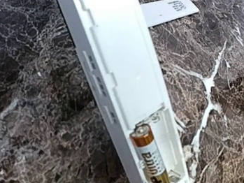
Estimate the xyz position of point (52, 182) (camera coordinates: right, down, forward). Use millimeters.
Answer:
(-39, 52, 126)

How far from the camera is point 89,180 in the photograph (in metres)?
0.136

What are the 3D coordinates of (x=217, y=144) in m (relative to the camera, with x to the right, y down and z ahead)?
(0.084, 0.047, 0.196)

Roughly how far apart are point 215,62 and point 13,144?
0.723ft

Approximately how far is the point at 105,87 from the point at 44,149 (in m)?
0.063

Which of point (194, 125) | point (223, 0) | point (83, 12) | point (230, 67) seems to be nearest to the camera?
point (83, 12)

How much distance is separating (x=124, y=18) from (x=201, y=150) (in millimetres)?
134

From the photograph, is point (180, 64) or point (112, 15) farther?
point (180, 64)

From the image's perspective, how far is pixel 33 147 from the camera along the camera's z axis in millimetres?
131

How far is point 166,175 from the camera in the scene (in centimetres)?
12.1

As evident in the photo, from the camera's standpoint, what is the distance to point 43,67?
0.521 feet

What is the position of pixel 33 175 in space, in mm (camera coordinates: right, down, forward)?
(-49, 48, 123)

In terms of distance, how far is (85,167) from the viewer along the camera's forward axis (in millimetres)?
139

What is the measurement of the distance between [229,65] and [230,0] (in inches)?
7.58

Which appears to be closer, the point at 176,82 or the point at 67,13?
the point at 67,13

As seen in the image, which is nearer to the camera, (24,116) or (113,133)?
(113,133)

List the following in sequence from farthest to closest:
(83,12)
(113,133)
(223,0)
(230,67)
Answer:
1. (223,0)
2. (230,67)
3. (113,133)
4. (83,12)

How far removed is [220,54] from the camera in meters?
0.270

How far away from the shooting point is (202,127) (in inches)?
7.76

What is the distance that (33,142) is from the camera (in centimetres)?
13.2

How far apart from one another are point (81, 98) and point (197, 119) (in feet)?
0.334

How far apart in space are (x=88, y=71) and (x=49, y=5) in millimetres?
115

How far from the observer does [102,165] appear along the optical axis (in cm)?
14.4
